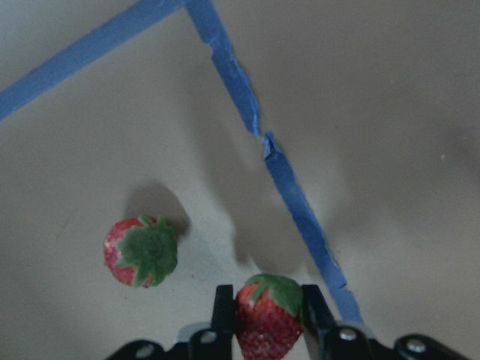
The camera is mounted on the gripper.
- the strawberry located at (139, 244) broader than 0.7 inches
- Yes.
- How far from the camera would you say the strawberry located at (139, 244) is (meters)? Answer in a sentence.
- From the viewpoint of this photo, the strawberry located at (139, 244) is 0.150 meters away.
